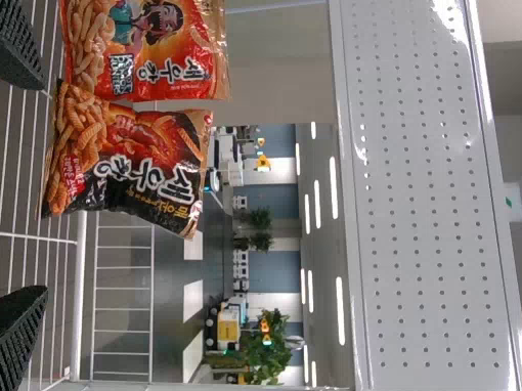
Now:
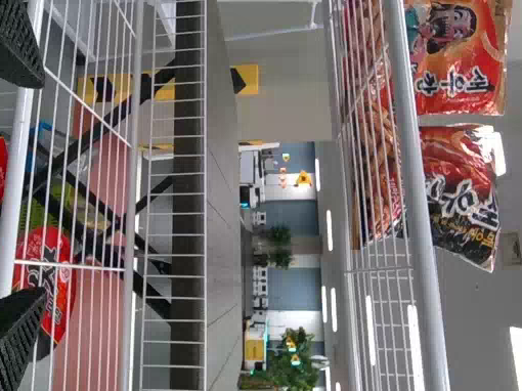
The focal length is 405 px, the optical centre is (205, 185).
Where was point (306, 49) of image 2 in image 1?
[284, 31]
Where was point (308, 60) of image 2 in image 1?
[286, 42]
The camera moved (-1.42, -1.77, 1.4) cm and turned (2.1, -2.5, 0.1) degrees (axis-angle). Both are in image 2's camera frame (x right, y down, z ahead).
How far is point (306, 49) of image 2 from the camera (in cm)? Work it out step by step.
In image 1: (284, 31)
Lens distortion: small
Corrected for the turn = (284, 31) rotated by (-2.1, 2.5, -0.1) degrees = (301, 46)
Parallax in x = 301 - 306 = -5 px, too small to triangulate
Depth by eye ~ 162.1 cm
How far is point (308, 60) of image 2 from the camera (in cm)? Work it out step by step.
In image 1: (286, 42)
Lens distortion: small
Corrected for the turn = (286, 42) rotated by (-2.1, 2.5, -0.1) degrees = (303, 57)
Parallax in x = 303 - 308 = -5 px, too small to triangulate
Depth by eye ~ 164.5 cm
